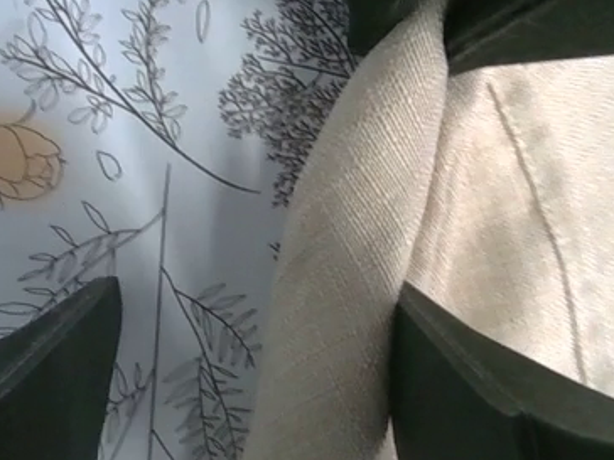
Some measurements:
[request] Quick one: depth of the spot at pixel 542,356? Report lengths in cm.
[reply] ~18.8 centimetres
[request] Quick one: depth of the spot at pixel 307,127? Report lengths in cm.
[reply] ~15.9 centimetres
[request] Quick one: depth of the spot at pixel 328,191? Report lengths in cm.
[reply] ~13.8 centimetres
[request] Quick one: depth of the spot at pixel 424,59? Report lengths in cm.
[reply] ~13.0 centimetres
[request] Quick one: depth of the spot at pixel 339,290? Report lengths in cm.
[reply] ~13.7 centimetres
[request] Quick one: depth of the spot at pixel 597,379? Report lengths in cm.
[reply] ~19.7 centimetres
